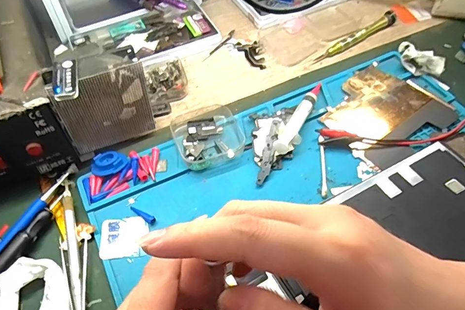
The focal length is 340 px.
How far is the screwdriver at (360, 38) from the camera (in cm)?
41.5
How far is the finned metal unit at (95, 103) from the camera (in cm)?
31.5
